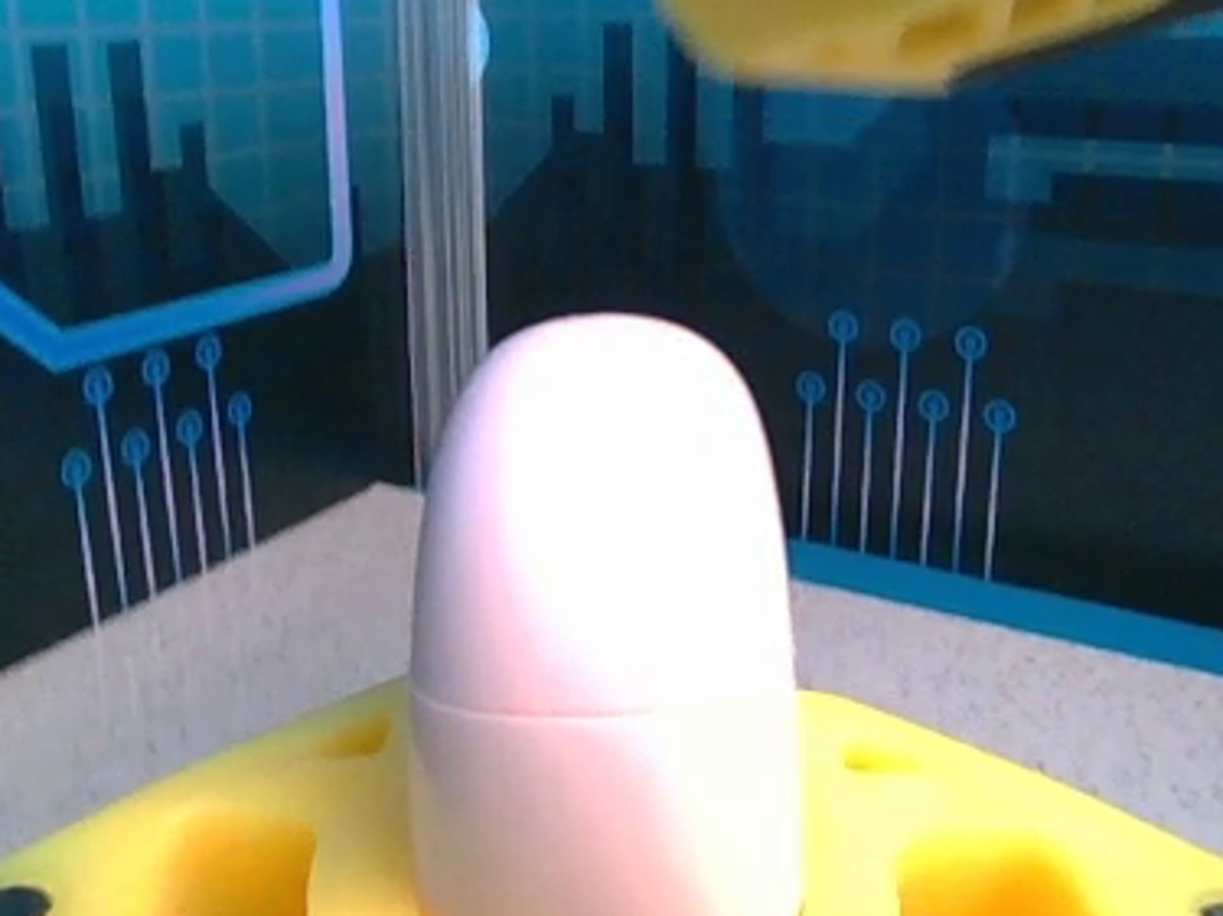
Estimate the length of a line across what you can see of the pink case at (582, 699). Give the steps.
Real size ≈ 1.9 cm
Opposite edges: (413, 706), (795, 691)
Size in the image = √((795 − 413)² + (706 − 691)²) = 382 px
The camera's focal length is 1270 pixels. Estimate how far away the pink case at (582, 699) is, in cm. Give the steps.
Depth = focal length × real size / size in the image = 1270 × 1.9 / 382 = 6.3 cm
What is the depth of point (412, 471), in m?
0.871
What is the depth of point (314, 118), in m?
0.754
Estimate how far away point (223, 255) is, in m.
0.706
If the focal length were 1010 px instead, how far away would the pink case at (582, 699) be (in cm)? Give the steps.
Depth = focal length × real size / size in the image = 1010 × 1.9 / 382 = 5.0 cm
